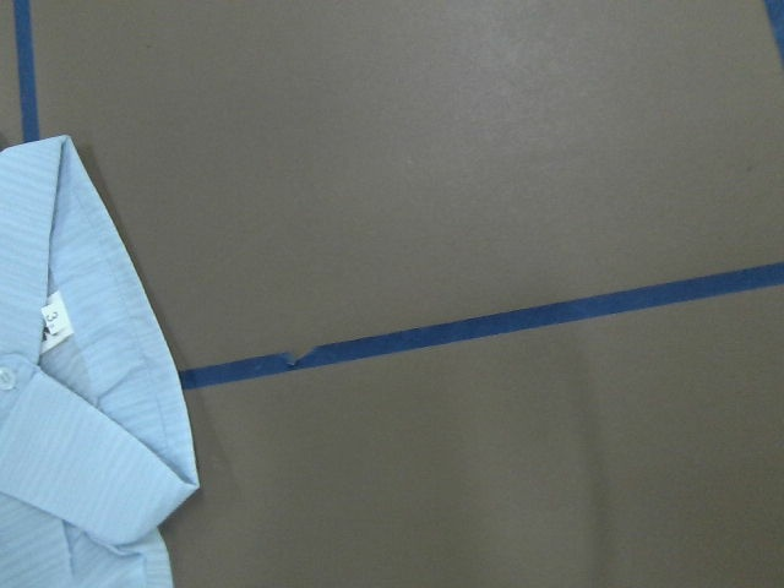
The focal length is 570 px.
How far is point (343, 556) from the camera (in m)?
0.263
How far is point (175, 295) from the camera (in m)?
0.291
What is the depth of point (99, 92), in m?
0.314
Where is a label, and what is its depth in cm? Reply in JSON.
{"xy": [58, 330], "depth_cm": 29.3}
